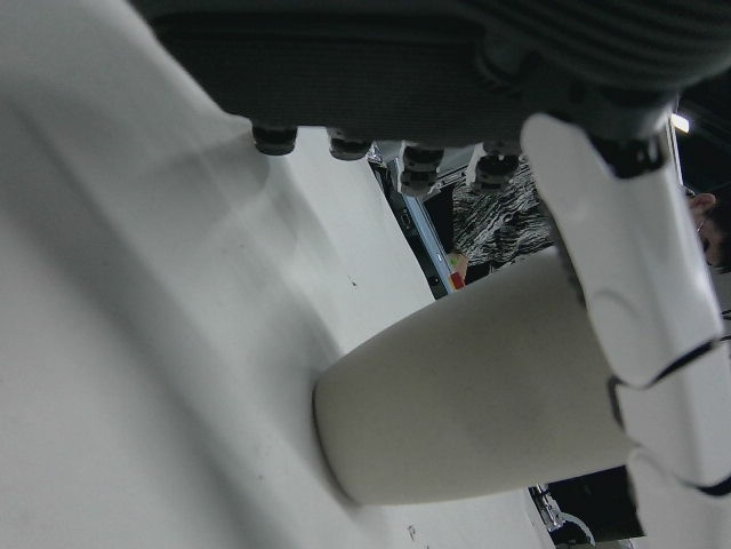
Where along the depth axis is point 275,335, counting from the camera (inches)? Tell me briefly.
Roughly 7.3 in.
Please tell me whether point 318,44 or point 553,320 is farther from the camera. Tell me briefly.
It's point 553,320.
Not the pixel distance, the real one: how far is point 275,335 from point 119,68 (inches)? Tell me briefly.
My estimate is 3.8 in.
